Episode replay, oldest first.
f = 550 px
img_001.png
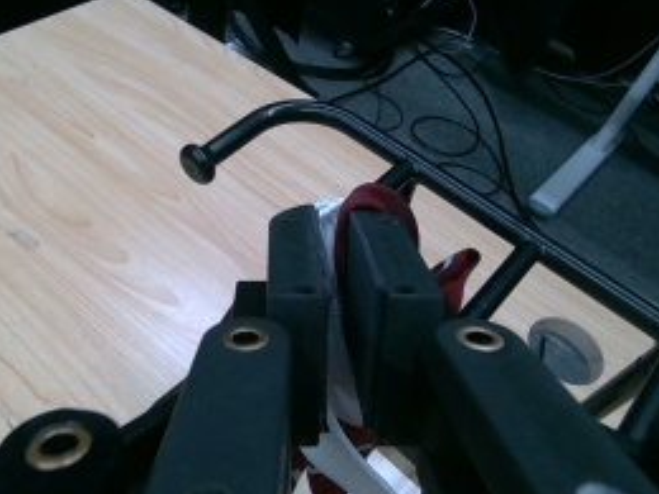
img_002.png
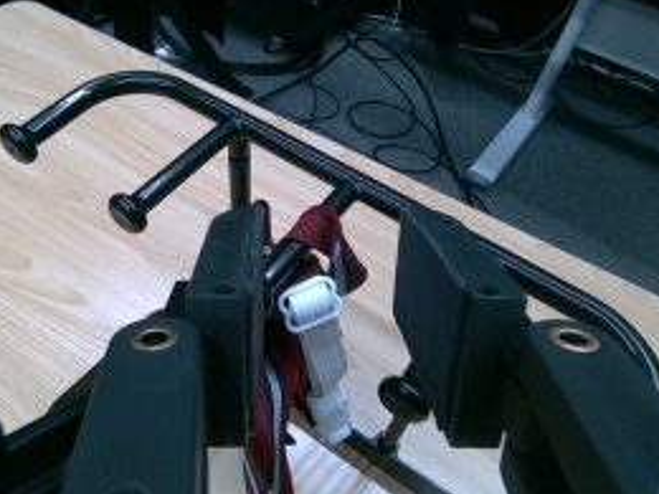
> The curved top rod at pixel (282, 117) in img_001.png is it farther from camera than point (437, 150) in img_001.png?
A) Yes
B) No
B)
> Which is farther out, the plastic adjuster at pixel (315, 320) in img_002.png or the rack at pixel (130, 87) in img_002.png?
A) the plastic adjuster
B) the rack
B)
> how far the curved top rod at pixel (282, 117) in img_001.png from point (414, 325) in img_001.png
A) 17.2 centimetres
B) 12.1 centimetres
B)
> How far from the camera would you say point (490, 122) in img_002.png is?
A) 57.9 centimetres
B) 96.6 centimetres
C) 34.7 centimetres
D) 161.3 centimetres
D)
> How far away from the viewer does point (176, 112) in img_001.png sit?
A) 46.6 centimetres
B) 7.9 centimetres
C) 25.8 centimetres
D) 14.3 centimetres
A)
